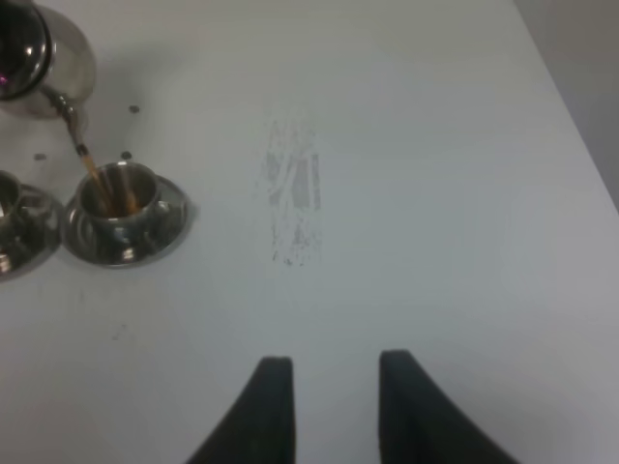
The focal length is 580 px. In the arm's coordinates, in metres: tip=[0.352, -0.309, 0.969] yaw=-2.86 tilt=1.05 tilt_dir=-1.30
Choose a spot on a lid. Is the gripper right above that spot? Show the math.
Lid: at (22, 26)
Spot straight below the gripper: below the picture
Error right in the picture ≈ -0.178 m
Error up in the picture ≈ 0.278 m
Picture right, in the arm's axes = (cos(yaw), sin(yaw)) = (cos(-2.86), sin(-2.86)) = (-0.961, -0.278)
Picture up, in the arm's axes = (-sin(yaw), cos(yaw)) = (0.278, -0.961)
Move = error right · picture right + error up · picture up = -0.178 · (-0.961, -0.278) + 0.278 · (0.278, -0.961) = (0.248, -0.218) m
New position = tip + move = (0.352, -0.309) + (0.248, -0.218) = (0.600, -0.527) m
Length of the move = √(0.248² + (-0.218)²) = 0.330 m
Lined up (within 0.02 m)? 0.330 ≥ 0.02, so no
